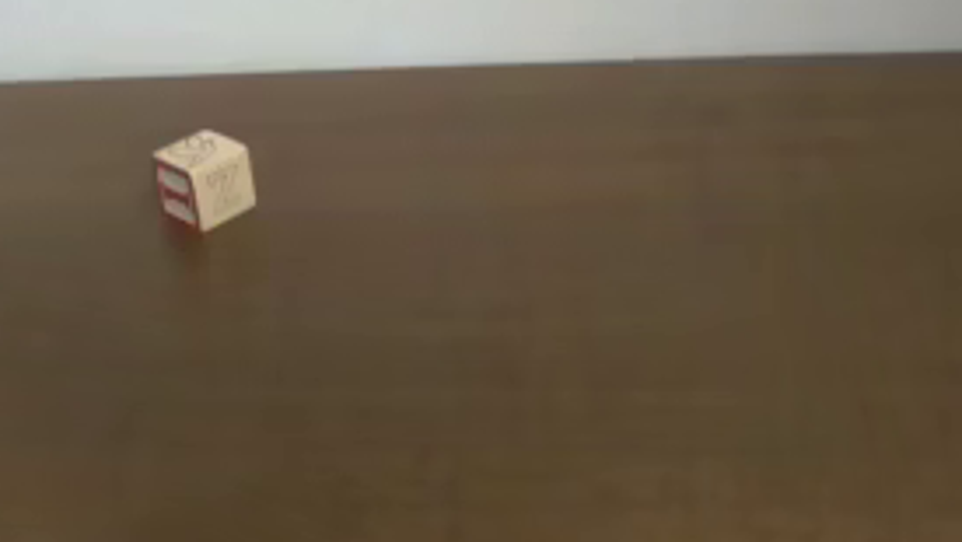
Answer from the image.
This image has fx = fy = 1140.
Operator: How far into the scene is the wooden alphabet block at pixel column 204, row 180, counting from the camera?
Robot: Maybe 19.2 in.
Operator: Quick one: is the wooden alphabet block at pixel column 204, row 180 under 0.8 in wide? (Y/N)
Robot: N
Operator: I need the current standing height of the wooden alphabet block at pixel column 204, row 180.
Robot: It's 1.2 in tall.
